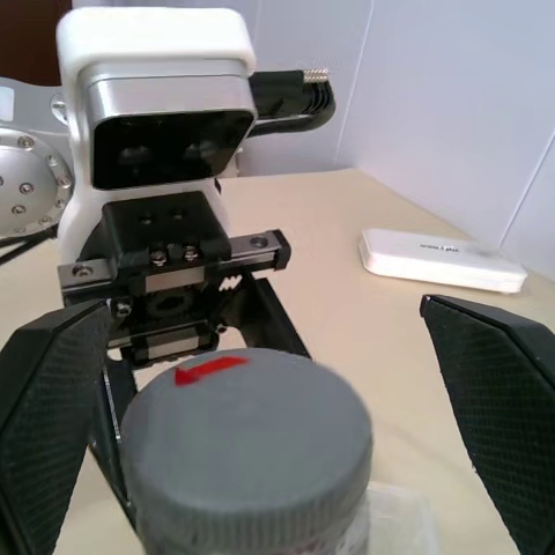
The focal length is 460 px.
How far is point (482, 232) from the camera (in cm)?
70.5
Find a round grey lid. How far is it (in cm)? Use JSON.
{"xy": [246, 445], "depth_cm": 7.8}
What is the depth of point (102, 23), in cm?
10.3
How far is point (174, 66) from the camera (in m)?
0.11
